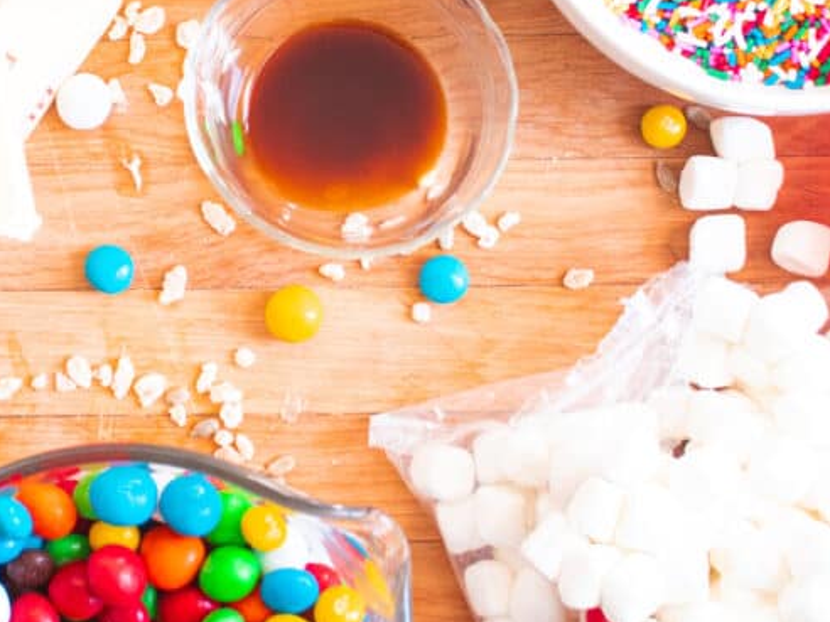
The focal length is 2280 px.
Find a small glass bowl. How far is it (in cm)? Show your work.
Pixel: (395, 9)
Edge pixels: (194, 44), (513, 137)
Size in the image = √((513 − 194)² + (137 − 44)²) = 332 px
Physical size ≈ 9.5 cm
Depth = focal length × physical size ÷ size in the image = 2280 × 9.5 ÷ 332 = 65.2 cm
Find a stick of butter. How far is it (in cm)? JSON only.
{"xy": [39, 61], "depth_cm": 64.1}
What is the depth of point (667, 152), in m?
0.651
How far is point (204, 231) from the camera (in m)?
0.652
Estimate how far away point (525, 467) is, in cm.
62.8
